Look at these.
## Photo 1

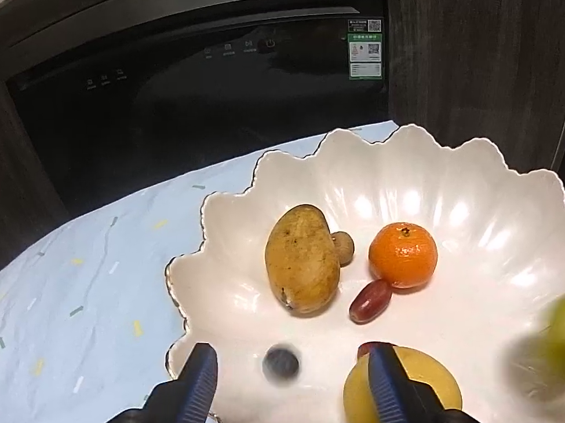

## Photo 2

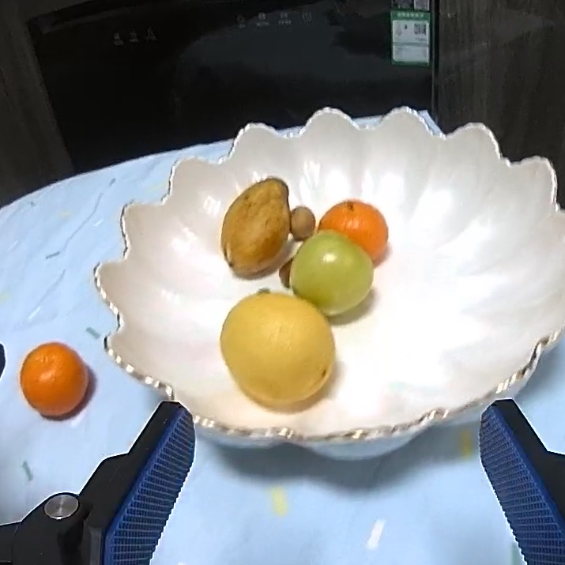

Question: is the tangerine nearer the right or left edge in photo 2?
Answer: left

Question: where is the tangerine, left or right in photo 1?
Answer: right

